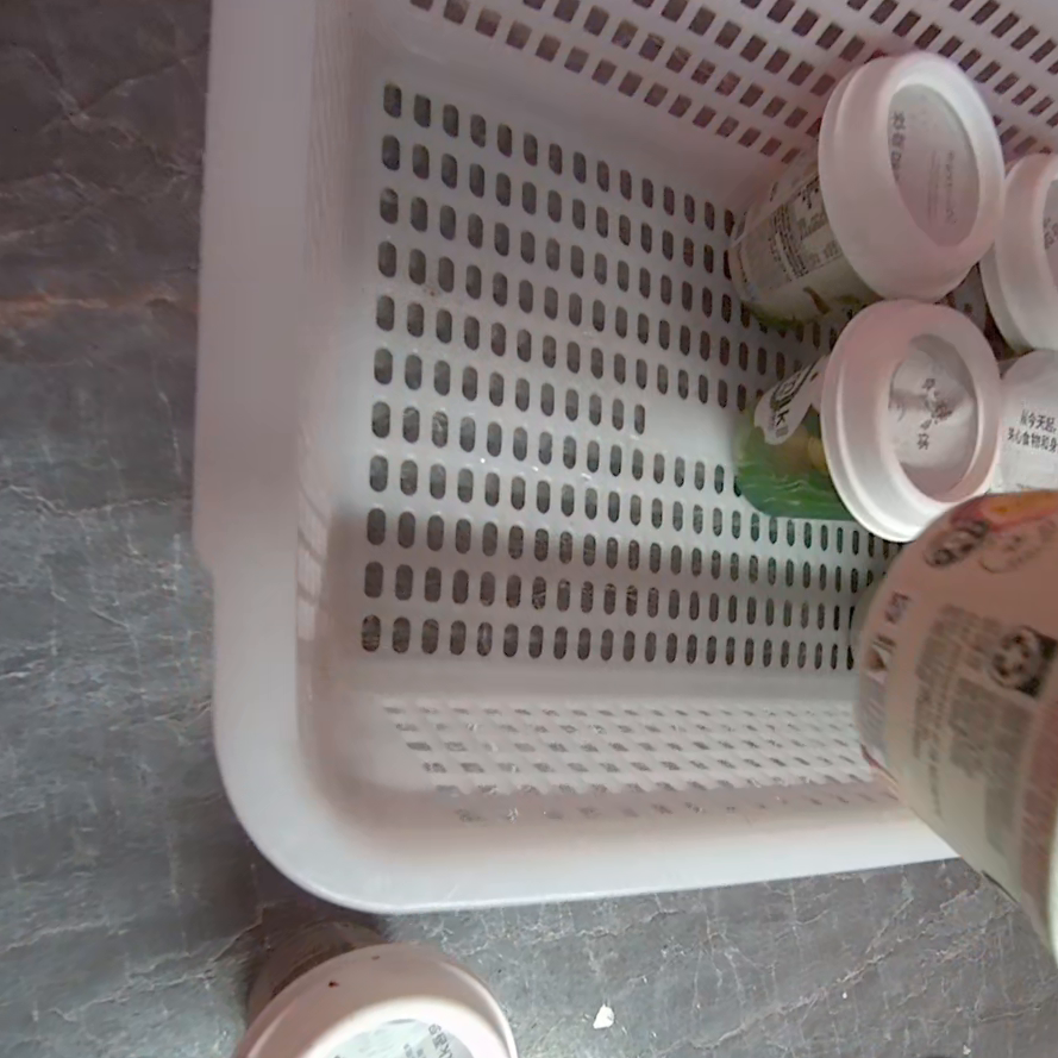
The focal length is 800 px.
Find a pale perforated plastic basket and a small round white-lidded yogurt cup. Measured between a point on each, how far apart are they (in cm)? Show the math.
Pale perforated plastic basket: at (534, 687), depth ≈ 28.0 cm
Small round white-lidded yogurt cup: at (876, 220), depth ≈ 25.1 cm
Difference across the image ≈ 17.6 cm
Depth difference = 28.0 - 25.1 = 2.9 cm
Total distance = sqrt(difference across the image^2 + depth difference^2) = sqrt(17.6^2 + 2.9^2) = 17.8 cm
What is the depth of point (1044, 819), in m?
0.119
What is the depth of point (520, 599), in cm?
27.9
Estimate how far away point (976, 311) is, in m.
0.307
